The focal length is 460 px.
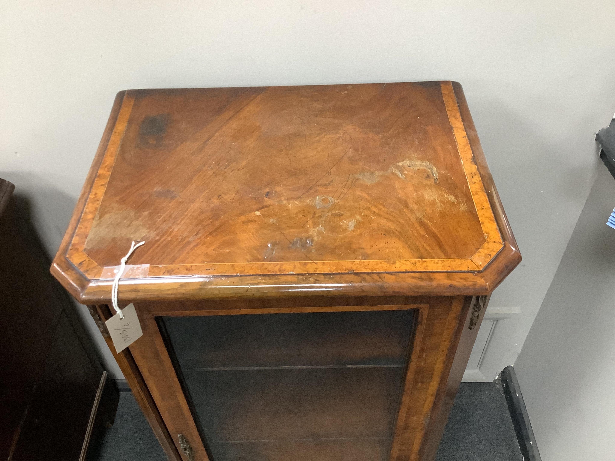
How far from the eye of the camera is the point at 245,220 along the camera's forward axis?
0.57 m

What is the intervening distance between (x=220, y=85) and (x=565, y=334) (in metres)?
0.92

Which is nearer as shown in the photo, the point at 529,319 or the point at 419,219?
the point at 419,219

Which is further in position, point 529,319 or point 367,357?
point 529,319

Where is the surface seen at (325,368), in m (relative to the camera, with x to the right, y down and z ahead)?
(0.03, 0.22, 0.74)

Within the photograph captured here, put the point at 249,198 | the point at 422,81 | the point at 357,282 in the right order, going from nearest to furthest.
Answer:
the point at 357,282
the point at 249,198
the point at 422,81

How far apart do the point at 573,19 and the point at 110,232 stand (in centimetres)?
77

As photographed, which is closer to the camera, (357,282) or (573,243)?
(357,282)

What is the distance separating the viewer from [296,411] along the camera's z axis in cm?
81

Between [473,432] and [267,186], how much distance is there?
1.01m

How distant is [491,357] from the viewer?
1289 millimetres

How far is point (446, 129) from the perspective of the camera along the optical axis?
2.26 ft

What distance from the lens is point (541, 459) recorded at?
3.73 ft

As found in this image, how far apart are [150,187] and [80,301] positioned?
181 millimetres

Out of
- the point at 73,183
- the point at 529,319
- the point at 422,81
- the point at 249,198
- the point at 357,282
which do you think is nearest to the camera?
the point at 357,282

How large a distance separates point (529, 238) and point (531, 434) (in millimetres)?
544

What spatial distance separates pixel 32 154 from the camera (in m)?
0.89

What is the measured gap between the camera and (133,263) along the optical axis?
52cm

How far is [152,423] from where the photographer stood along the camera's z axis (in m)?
0.76

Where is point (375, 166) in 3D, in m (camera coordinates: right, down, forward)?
(0.10, -0.09, 0.64)

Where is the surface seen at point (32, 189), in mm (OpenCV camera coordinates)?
(-572, -86, 950)

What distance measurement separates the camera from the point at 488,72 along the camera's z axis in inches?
31.4

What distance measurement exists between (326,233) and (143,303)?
24cm
